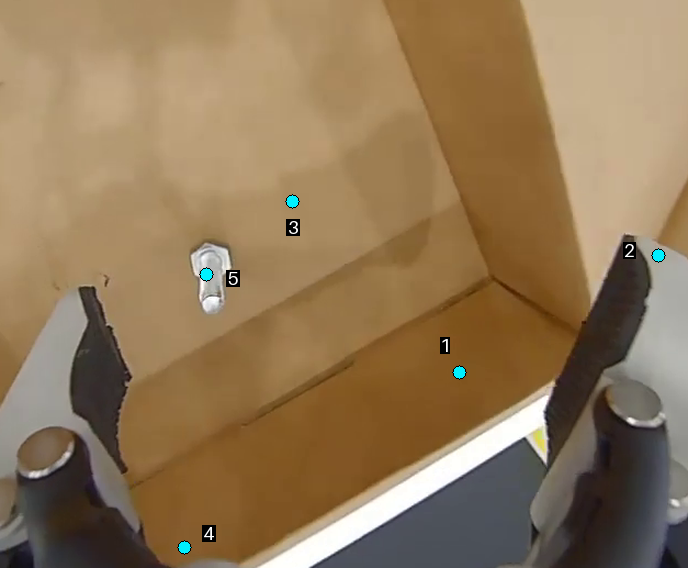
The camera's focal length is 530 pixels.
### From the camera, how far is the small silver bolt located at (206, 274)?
Somewhere near 0.182 m.

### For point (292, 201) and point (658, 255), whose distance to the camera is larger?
Point (292, 201) sits farther back.

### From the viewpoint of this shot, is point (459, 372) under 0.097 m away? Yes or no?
No

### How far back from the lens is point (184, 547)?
0.199 m.

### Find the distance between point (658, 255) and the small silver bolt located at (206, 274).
It comes to 0.137 m.

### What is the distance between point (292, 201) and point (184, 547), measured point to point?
Somewhere around 0.133 m.

